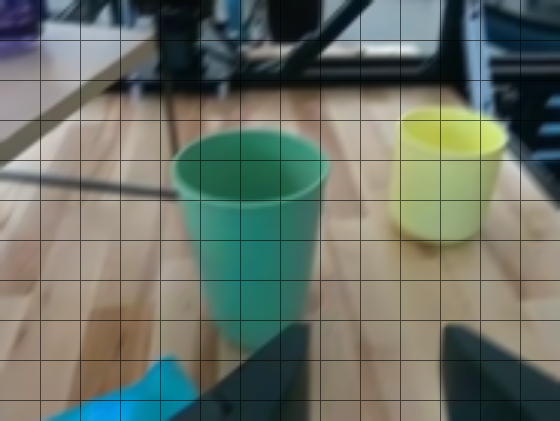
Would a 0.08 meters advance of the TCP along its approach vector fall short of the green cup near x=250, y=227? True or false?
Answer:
true
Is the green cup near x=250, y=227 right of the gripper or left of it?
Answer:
left
